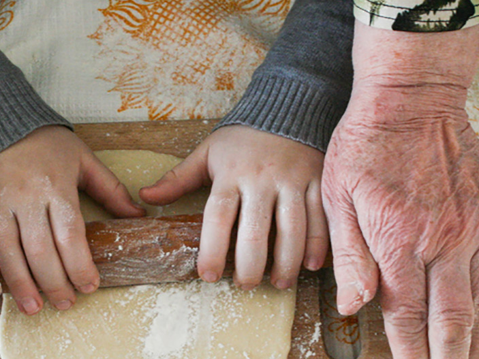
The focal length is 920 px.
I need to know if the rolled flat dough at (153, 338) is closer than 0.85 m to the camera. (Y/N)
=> Y
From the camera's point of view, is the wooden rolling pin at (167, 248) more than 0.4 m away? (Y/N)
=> Y
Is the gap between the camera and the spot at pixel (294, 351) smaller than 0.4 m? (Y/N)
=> N
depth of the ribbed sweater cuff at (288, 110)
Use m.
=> 0.530
